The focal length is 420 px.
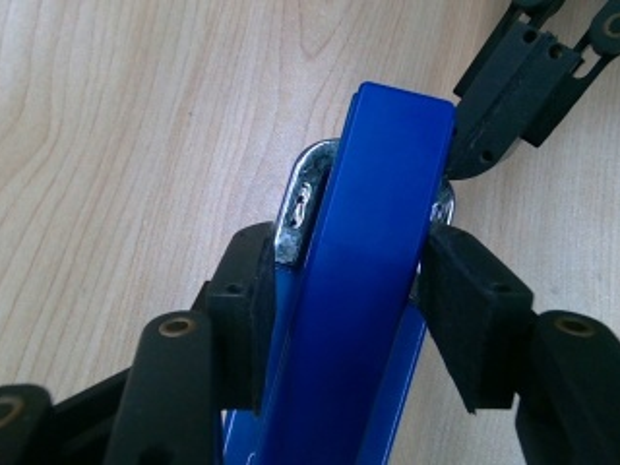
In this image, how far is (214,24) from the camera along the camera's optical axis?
6.57 inches

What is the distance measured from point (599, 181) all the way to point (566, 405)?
0.127 metres

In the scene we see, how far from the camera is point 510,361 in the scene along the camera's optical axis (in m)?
0.070

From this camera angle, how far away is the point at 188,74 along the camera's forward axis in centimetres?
16.2

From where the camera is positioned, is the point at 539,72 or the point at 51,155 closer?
the point at 539,72

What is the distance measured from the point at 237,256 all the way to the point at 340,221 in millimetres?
22

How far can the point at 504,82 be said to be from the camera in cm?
9.9

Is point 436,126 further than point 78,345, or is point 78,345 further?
point 78,345

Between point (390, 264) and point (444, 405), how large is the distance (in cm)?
8.2

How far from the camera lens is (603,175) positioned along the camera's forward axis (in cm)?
15.2

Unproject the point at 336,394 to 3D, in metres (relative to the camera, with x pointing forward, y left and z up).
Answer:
(0.081, -0.005, -0.031)

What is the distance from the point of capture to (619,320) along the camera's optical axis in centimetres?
14.1

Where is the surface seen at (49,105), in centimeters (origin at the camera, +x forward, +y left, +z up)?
(16.1, 10.2, 5.0)

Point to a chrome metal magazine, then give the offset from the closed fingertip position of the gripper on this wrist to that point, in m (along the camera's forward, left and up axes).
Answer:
(359,291), offset (-0.033, -0.001, -0.005)

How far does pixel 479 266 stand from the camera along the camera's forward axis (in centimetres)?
7.5

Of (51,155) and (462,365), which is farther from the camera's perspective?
(51,155)

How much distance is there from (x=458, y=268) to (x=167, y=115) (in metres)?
0.127

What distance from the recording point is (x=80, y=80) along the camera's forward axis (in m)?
0.163
